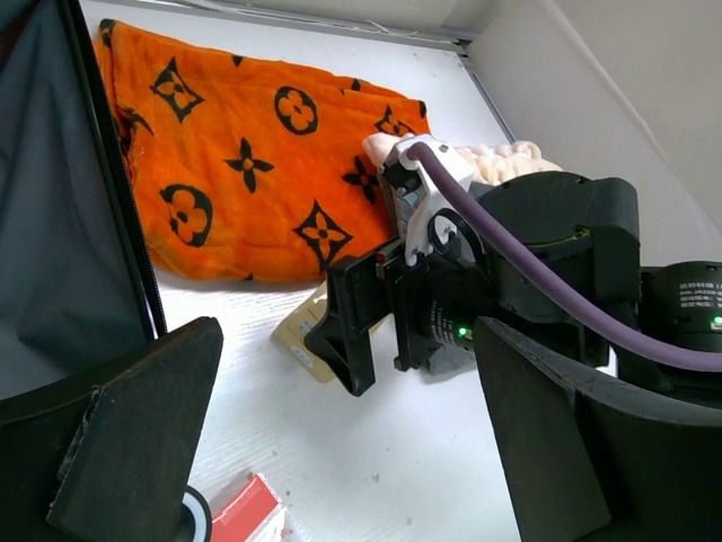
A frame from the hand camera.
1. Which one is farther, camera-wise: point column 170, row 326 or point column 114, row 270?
point column 170, row 326
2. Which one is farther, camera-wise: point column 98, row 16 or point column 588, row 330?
point column 98, row 16
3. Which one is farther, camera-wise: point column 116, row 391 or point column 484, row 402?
point column 484, row 402
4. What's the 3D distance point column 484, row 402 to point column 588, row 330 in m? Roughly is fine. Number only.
0.27
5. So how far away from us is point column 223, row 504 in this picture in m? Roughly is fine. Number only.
0.31
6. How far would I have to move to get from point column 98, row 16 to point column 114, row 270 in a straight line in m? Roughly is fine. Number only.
0.34
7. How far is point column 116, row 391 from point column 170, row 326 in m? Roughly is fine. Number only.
0.28
